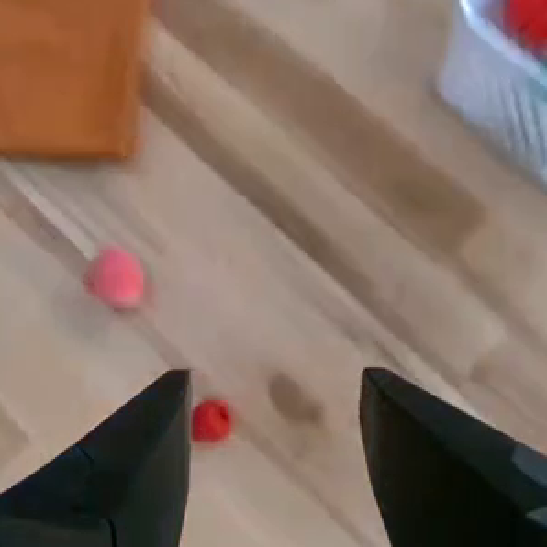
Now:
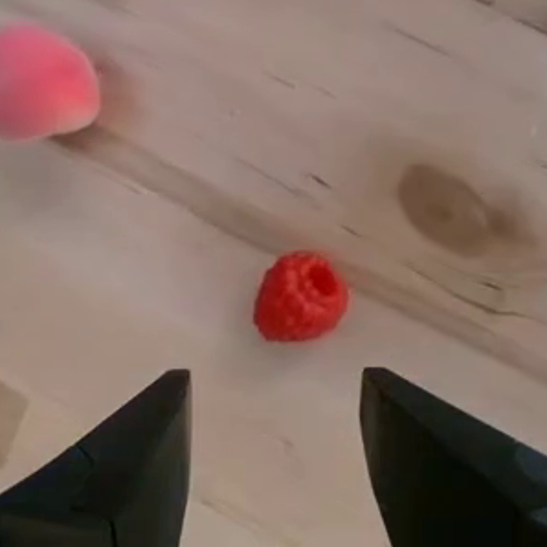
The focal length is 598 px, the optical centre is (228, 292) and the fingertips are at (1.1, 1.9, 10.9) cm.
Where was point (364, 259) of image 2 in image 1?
[244, 412]
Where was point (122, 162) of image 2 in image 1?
[139, 327]
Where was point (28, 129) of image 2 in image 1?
[107, 296]
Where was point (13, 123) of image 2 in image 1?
[101, 292]
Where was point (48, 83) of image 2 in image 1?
[123, 279]
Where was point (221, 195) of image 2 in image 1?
[183, 358]
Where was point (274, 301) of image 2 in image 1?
[200, 418]
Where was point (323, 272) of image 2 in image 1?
[225, 412]
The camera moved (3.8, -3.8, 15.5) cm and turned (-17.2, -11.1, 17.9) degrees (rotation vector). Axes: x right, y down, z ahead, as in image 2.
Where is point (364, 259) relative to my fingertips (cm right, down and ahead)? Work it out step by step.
In image 1: (244, 412)
Lens distortion: small
Without the rotation = (244, 412) rotated by (17.2, 11.1, -17.9) degrees = (369, 205)
Shift in y = 205 - 259 = -54 px
Pixels from centre = 205 - 292 = -87 px
Depth = (focal length * move down - pixels from centre * move ahead) / shift = (598 * (-3.8) - (-87) * 15.5) / (-54) = (-2272.4 - (-1348.5)) / (-54) = -923.9 / (-54) = 17.1 cm
Right of the camera = (x - centre x) * depth / focal length = (364 - 228) * 17.1 / 598 = 3.9 cm
Down from the camera = (y - centre y) * depth / focal length = (259 - 292) * 17.1 / 598 = -0.9 cm
From the fingertips = (right, down, depth) - fingertips = (3.9, -0.9, 17.1) - (1.1, 1.9, 10.9) = (2.8, -2.8, 6.2) cm
Is that point where the fingertips would close? no
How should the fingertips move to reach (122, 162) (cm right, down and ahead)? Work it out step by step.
In image 1: (139, 327)
Lens distortion: small
Without the rotation = (139, 327) rotated by (17.2, 11.1, -17.9) degrees = (241, 156)
Shift in x = 241 - 122 = 119 px
Pixels from centre = 241 - 228 = 13 px
Depth = (focal length * move right - pixels from centre * move ahead) / shift = (598 * 3.8 - 13 * 15.5) / 119 = (2272.4 - 201.5) / 119 = 2070.9 / 119 = 17.4 cm
Right of the camera = (x - centre x) * depth / focal length = (122 - 228) * 17.4 / 598 = -3.1 cm
Down from the camera = (y - centre y) * depth / focal length = (162 - 292) * 17.4 / 598 = -3.8 cm
From the fingertips = (right, down, depth) - fingertips = (-3.1, -3.8, 17.4) - (1.1, 1.9, 10.9) = (-4.2, -5.7, 6.5) cm
Is that point where the fingertips would close? no
